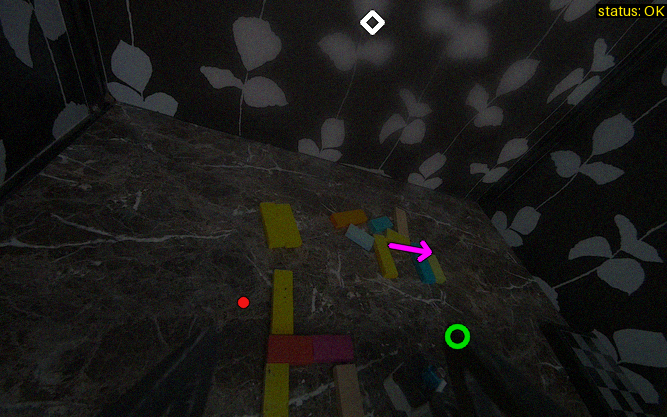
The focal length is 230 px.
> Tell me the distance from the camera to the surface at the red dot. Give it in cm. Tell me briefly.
Approximately 33.4 centimeters.
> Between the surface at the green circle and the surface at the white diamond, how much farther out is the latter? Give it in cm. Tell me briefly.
Roughly 41.8 centimeters.
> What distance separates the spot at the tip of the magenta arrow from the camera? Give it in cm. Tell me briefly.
Close to 57.1 centimeters.
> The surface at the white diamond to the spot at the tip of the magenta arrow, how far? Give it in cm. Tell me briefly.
Around 50.6 centimeters, point to point.
